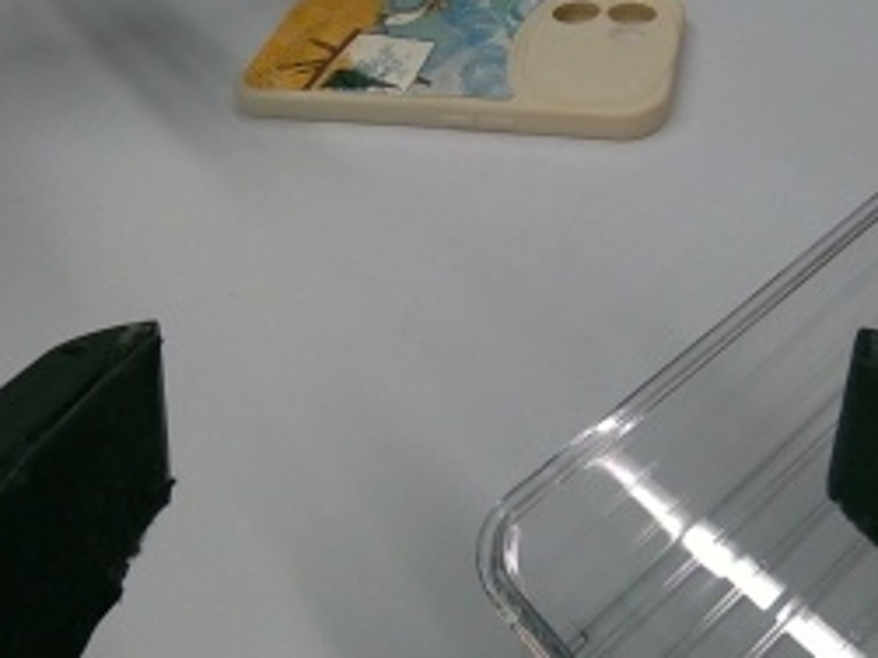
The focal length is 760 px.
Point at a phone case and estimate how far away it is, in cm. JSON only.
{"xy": [533, 61], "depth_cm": 28.1}
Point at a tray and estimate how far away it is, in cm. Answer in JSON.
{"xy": [694, 589], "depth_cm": 16.4}
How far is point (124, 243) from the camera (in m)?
0.271
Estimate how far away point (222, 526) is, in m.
0.195
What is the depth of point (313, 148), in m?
0.285
